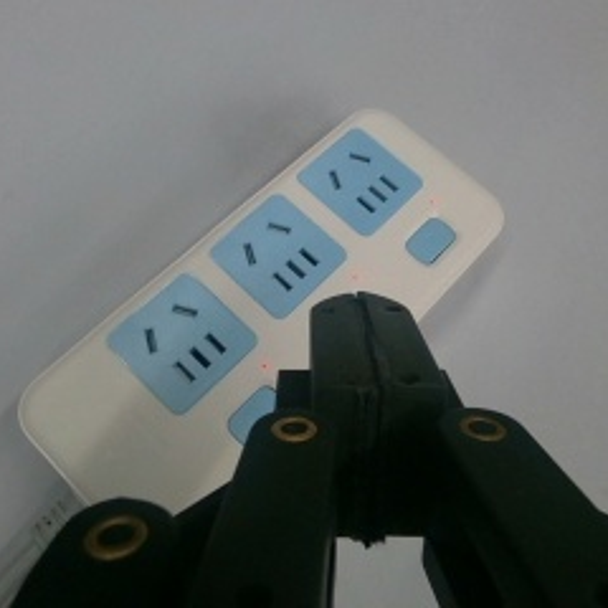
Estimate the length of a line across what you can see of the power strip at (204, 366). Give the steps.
Physical span ≈ 16.3 cm
Opposite edges: (69, 481), (447, 162)
Span in pixels = √((447 - 69)² + (481 - 162)²) = 495 px
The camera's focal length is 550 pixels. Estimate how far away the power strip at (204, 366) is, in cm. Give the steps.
Depth = focal length · physical span / span in pixels = 550 · 16.3 / 495 = 18.1 cm
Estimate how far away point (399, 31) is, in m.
0.264
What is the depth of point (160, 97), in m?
0.236
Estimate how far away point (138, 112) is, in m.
0.232
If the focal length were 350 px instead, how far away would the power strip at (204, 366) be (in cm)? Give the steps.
Depth = focal length · physical span / span in pixels = 350 · 16.3 / 495 = 11.5 cm
